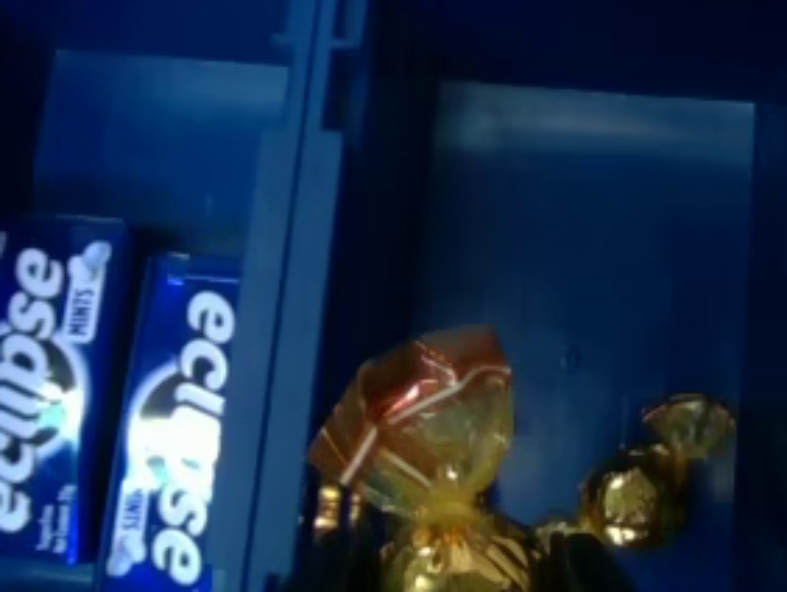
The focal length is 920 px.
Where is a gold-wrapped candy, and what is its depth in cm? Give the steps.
Pixel: (632, 492)
Endpoints: (617, 455), (683, 515)
Span in the image = √((683 − 617)² + (515 − 455)²) = 89 px
Real span ≈ 2.0 cm
Distance from the camera = focal length × real span ÷ span in the image = 920 × 2.0 ÷ 89 = 20.7 cm
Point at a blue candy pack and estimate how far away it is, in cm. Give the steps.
Pixel: (48, 286)
Endpoints: (11, 553), (57, 218)
Span in the image = √((57 − 11)² + (553 − 218)²) = 338 px
Real span ≈ 7.4 cm
Distance from the camera = focal length × real span ÷ span in the image = 920 × 7.4 ÷ 338 = 20.1 cm
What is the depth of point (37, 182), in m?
0.230
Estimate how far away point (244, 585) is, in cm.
13.5
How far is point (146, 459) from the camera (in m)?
0.194
